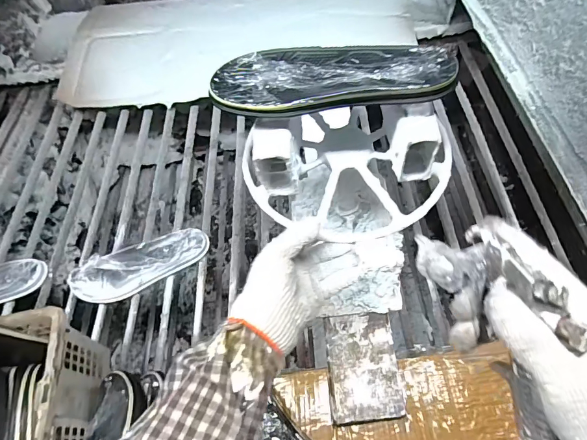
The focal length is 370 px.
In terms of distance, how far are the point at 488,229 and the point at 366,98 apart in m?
0.206

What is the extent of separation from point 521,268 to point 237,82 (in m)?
0.342

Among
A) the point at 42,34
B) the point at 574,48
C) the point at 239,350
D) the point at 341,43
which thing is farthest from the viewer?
the point at 42,34

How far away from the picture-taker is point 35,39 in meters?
1.229

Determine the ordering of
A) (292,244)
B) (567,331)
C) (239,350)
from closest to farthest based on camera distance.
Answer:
1. (567,331)
2. (239,350)
3. (292,244)

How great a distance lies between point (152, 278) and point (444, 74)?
64.3 centimetres

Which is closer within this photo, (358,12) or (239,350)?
(239,350)

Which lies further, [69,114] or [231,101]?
[69,114]

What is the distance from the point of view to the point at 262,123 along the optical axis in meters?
0.441

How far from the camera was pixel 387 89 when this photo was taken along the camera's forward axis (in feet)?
1.263

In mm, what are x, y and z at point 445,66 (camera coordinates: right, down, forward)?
(165, -166, 388)

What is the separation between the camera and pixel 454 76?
377mm

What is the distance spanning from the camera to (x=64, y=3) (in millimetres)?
1460

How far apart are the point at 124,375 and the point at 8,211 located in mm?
684

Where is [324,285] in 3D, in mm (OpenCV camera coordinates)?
(38, 78, 442)

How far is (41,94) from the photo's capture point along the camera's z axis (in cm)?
118.8

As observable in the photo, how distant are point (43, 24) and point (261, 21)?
0.698 meters

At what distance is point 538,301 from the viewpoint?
0.724 ft

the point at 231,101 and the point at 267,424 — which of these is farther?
the point at 267,424

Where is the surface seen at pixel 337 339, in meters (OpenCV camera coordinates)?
(0.075, 0.194, 0.603)

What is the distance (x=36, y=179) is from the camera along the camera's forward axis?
42.37 inches

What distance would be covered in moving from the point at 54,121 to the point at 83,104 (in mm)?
146

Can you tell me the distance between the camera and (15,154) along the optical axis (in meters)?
1.093
